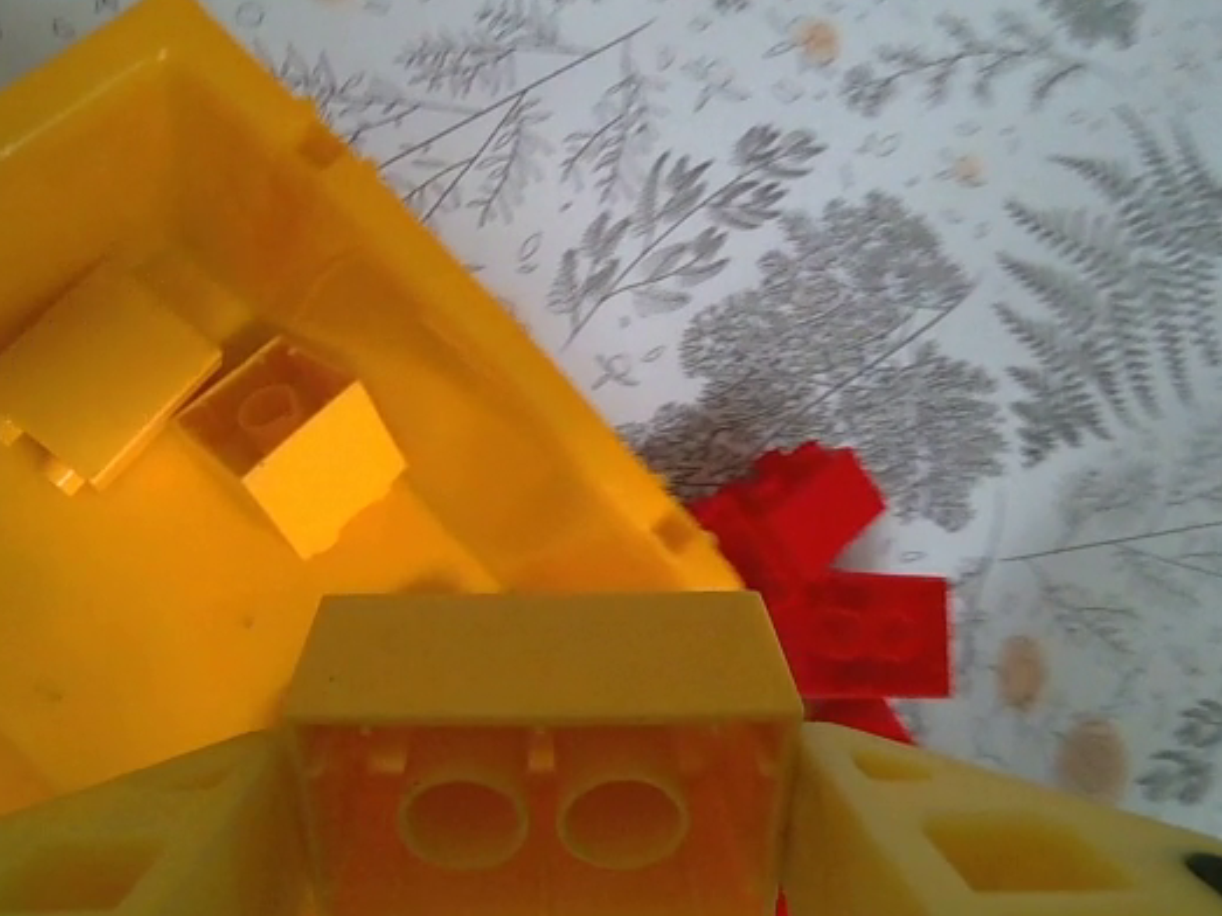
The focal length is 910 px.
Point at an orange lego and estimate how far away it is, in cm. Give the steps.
Position in the image: (566, 769)
Edges: (300, 770), (791, 763)
Size in the image = sqrt((791 - 300)^2 + (770 - 763)^2) = 491 px
Real size: about 4.5 cm
Distance = focal length * real size / size in the image = 910 * 4.5 / 491 = 8.3 cm
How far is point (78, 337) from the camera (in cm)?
18.4
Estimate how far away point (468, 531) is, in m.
0.21
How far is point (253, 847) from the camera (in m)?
0.07
